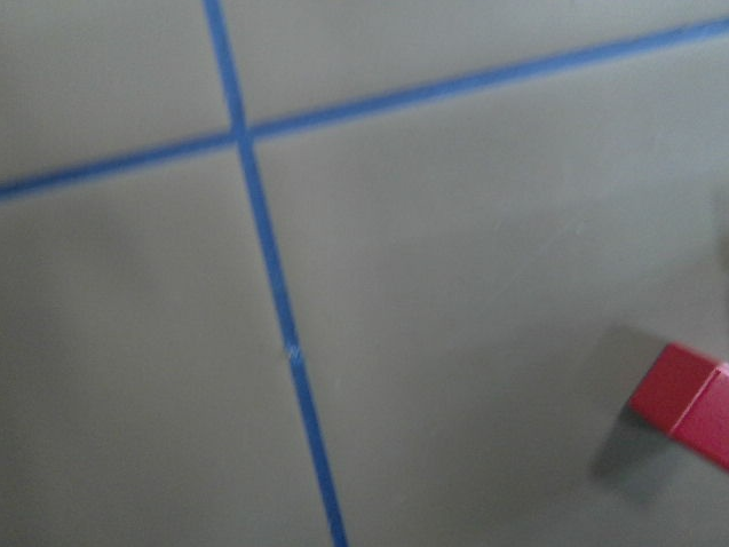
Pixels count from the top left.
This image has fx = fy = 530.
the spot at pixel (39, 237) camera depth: 13in
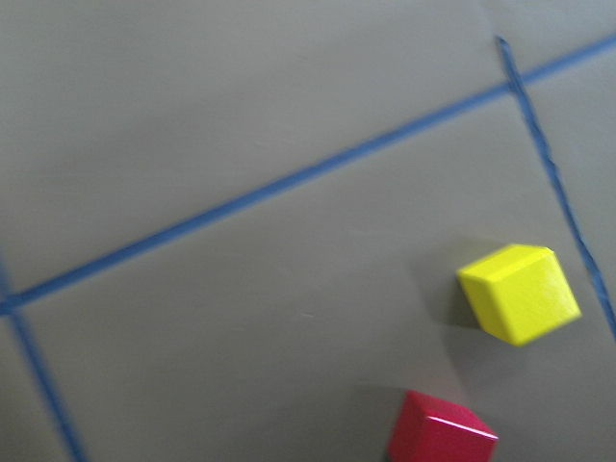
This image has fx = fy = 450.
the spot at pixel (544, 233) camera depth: 13in
